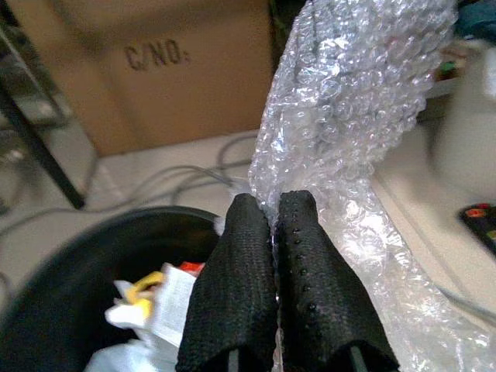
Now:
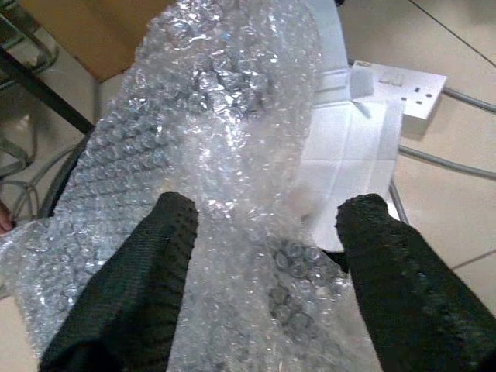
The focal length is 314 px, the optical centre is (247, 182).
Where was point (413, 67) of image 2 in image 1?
hidden
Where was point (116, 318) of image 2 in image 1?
on the gripper
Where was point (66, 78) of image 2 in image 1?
[69, 144]
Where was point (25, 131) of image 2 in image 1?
[11, 182]
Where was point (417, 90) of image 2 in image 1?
hidden
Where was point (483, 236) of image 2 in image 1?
out of view
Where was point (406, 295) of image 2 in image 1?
on the gripper
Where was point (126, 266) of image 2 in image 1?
on the gripper
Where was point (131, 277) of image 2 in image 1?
on the gripper
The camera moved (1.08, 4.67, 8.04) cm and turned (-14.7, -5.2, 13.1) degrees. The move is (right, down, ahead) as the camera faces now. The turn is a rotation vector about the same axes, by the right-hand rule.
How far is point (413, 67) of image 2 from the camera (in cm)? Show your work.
Same point in image 1: hidden, so can't triangulate
Depth: about 51.5 cm
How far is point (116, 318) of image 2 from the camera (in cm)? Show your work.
Same point in image 1: it moves with the camera, so can't triangulate
Depth: about 5.8 cm
